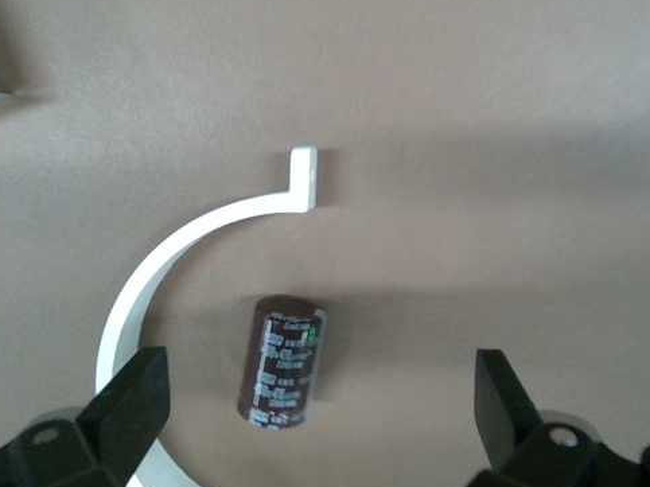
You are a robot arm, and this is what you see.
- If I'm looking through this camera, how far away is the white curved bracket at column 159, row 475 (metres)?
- Roughly 0.226 metres
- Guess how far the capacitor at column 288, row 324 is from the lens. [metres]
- Roughly 0.207 metres
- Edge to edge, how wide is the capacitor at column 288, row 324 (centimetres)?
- Roughly 3.0 centimetres
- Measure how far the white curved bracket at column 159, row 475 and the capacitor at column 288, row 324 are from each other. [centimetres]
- Roughly 9.5 centimetres
